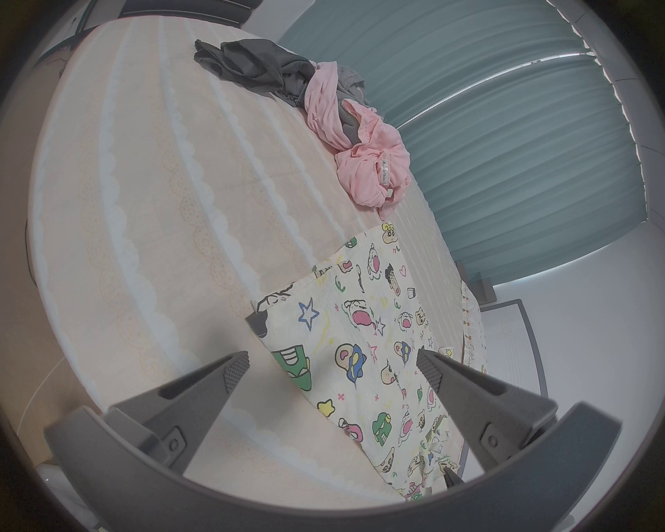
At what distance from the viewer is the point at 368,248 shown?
295mm

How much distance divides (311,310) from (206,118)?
0.831 ft

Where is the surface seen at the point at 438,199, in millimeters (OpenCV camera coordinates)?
(878, -543, 1284)

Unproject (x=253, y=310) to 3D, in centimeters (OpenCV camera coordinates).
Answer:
(-6.4, 3.7, 13.9)

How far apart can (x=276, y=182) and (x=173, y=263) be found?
148 mm

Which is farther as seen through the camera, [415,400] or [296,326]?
[415,400]

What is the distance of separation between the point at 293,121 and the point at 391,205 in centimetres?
26.5

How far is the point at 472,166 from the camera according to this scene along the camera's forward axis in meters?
1.026

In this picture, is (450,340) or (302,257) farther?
(450,340)

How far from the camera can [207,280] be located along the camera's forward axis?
0.120m

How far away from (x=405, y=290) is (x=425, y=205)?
86.6 cm

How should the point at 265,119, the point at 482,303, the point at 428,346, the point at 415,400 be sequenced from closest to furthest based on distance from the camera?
the point at 265,119 < the point at 415,400 < the point at 428,346 < the point at 482,303

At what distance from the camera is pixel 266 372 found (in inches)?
4.99

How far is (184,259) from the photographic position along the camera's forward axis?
0.364 feet

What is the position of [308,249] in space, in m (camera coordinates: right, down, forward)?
(-0.026, -0.019, 0.207)

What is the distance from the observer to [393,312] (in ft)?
0.985

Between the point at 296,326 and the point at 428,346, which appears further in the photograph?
the point at 428,346

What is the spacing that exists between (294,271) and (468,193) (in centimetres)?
158.3

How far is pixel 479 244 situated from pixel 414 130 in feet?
3.600

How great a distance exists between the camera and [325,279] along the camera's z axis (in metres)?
0.192

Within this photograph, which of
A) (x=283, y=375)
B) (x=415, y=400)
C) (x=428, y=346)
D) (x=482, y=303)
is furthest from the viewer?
(x=482, y=303)

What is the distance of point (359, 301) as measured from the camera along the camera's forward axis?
0.747ft

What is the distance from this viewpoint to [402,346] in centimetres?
29.2
